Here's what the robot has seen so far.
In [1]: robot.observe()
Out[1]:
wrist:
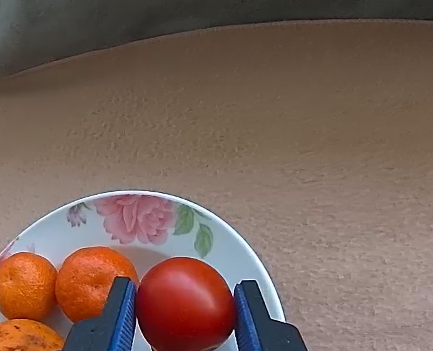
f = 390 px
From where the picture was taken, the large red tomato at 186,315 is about 10.8 cm away.
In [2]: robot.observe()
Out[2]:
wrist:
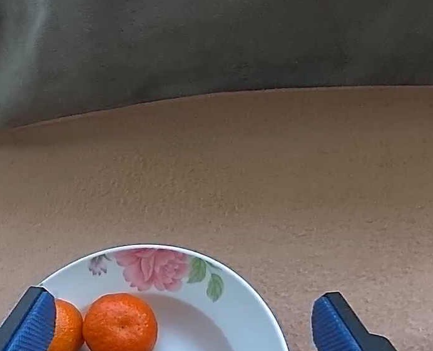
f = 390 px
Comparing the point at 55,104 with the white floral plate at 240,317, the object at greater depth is the point at 55,104.
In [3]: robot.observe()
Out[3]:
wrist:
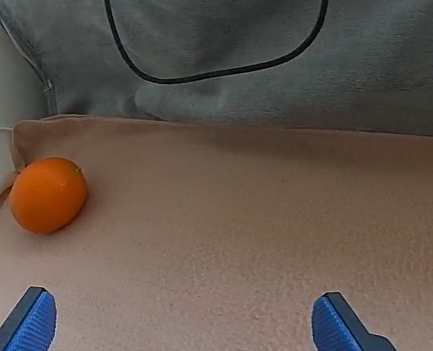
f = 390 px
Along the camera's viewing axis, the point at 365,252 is 22.9 cm out.
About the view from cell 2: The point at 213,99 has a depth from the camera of 32.7 cm.
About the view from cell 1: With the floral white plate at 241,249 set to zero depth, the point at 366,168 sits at 3.9 cm.
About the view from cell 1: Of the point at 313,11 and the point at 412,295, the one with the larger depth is the point at 313,11.
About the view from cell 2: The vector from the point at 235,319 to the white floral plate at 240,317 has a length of 0.3 cm.
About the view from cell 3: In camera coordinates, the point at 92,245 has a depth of 31.0 cm.
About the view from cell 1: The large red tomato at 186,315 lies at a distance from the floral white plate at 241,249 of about 5.4 cm.
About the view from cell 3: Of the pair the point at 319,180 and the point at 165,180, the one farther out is the point at 165,180.
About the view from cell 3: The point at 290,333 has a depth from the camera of 21.2 cm.
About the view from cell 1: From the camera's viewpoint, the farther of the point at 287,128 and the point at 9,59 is the point at 9,59.
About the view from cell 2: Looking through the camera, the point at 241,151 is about 29.0 cm away.
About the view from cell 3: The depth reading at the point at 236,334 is 22.3 cm.
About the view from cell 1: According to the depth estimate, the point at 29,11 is 26.8 cm from the camera.
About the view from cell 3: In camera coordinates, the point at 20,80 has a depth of 40.4 cm.
